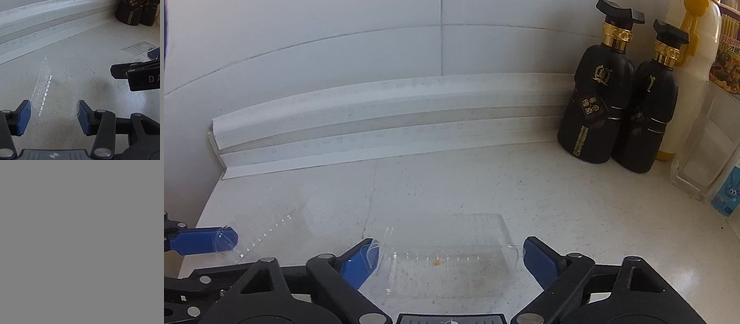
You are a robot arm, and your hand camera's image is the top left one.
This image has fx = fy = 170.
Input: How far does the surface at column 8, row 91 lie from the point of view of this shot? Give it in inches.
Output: Approximately 7.2 in.
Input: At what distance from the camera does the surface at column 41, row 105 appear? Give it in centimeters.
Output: Estimated at 17.9 cm.
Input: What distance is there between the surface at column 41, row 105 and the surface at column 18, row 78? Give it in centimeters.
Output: Around 5.0 cm, point to point.
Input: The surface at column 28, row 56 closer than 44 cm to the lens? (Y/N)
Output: Y
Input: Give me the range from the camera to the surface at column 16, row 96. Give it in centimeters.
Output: It's about 17.9 cm away.
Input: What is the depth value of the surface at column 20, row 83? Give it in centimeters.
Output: Maybe 19.4 cm.
